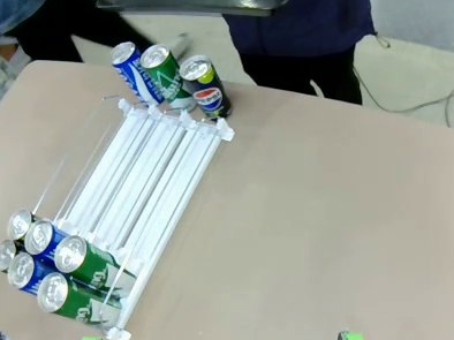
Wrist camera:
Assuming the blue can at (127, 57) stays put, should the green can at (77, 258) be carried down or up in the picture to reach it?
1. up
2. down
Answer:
1
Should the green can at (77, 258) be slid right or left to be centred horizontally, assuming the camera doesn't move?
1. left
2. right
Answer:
2
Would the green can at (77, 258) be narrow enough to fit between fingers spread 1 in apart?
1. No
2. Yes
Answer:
1
